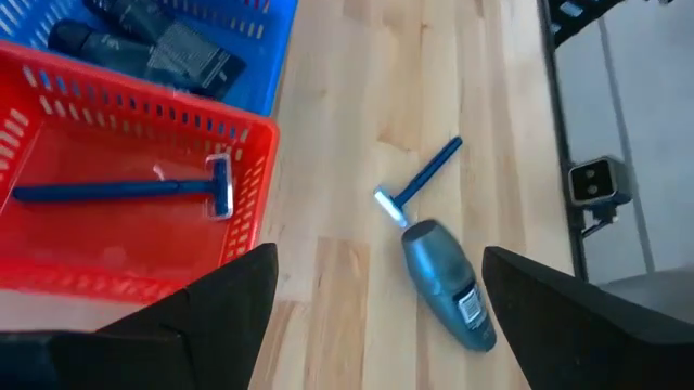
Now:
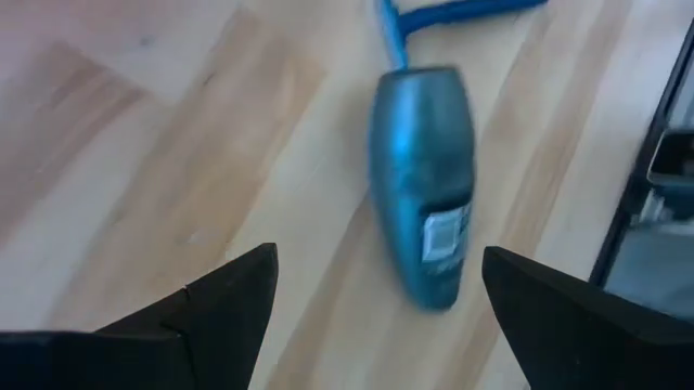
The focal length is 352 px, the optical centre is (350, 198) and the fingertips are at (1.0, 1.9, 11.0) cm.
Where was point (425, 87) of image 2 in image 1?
[426, 240]
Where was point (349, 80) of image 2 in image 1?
[383, 243]
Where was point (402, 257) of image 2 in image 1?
[455, 327]
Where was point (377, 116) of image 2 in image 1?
[409, 260]
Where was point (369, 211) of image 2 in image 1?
[424, 311]
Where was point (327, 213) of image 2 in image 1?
[402, 322]
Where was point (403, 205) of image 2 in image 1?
[444, 301]
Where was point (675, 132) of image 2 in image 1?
[575, 168]
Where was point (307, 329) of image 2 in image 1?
out of view
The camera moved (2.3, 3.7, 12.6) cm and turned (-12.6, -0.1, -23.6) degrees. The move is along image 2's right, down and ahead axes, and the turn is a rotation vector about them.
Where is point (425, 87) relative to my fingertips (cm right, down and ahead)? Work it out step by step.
In image 1: (426, 240)
Lens distortion: small
With the camera's turn undone = (426, 240) rotated by (12.6, 0.1, 23.6) degrees = (419, 191)
Disparity in y = 191 - 87 = 104 px
Pixels from centre = 191 - 198 = -7 px
Depth = (focal length * move down - pixels from centre * move ahead) / disparity = (352 * 3.7 - (-7) * 12.6) / 104 = (1302.4 - (-88.2)) / 104 = 1390.6 / 104 = 13.4 cm
Right of the camera = (x - centre x) * depth / focal length = (425 - 350) * 13.4 / 352 = 2.9 cm
Down from the camera = (y - centre y) * depth / focal length = (87 - 198) * 13.4 / 352 = -4.2 cm
From the fingertips = (right, down, depth) - fingertips = (2.9, -4.2, 13.4) - (1.0, 1.9, 11.0) = (1.9, -6.1, 2.4) cm
If I closed now, would that point be between the fingertips? no
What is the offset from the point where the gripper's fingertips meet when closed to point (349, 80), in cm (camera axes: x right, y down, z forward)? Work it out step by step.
In image 1: (383, 243)
Lens distortion: small
With the camera's turn undone = (383, 243) rotated by (12.6, 0.1, 23.6) degrees = (378, 177)
Disparity in y = 177 - 80 = 97 px
Pixels from centre = 177 - 198 = -21 px
Depth = (focal length * move down - pixels from centre * move ahead) / disparity = (352 * 3.7 - (-21) * 12.6) / 97 = (1302.4 - (-264.6)) / 97 = 1567 / 97 = 16.2 cm
Right of the camera = (x - centre x) * depth / focal length = (349 - 350) * 16.2 / 352 = 0.0 cm
Down from the camera = (y - centre y) * depth / focal length = (80 - 198) * 16.2 / 352 = -5.4 cm
From the fingertips = (right, down, depth) - fingertips = (0.0, -5.4, 16.2) - (1.0, 1.9, 11.0) = (-1.0, -7.3, 5.2) cm
If I closed now, would that point be between the fingertips? no
